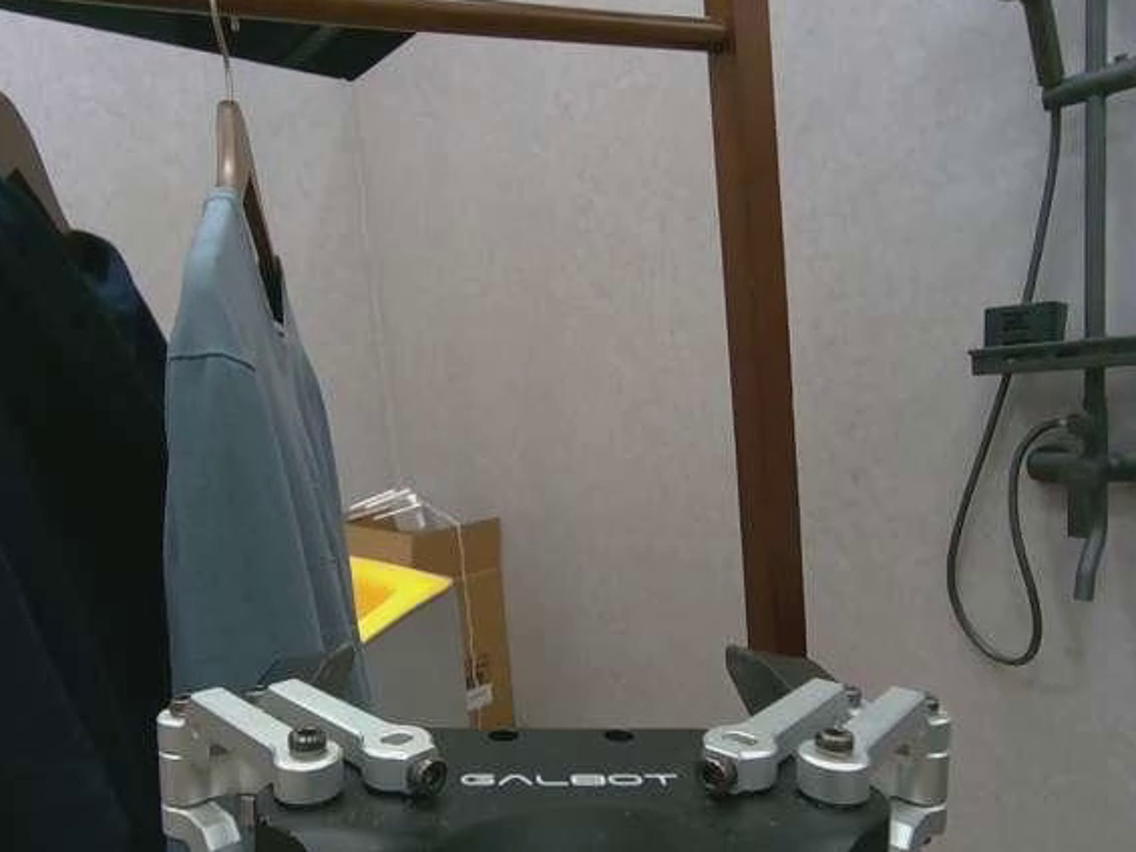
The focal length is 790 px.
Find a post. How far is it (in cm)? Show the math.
Position in the image: (742, 103)
Endpoints: (729, 325), (787, 321)
Size in pixels = sqrt((787 - 729)^2 + (325 - 321)^2) = 58 px
Real size ≈ 4.8 cm
Depth = focal length * real size / size in pixels = 790 * 4.8 / 58 = 65.4 cm
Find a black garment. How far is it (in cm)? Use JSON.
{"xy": [19, 635], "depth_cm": 31.3}
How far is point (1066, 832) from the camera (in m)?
1.30
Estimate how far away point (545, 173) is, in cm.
202.3
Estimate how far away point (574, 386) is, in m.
2.05
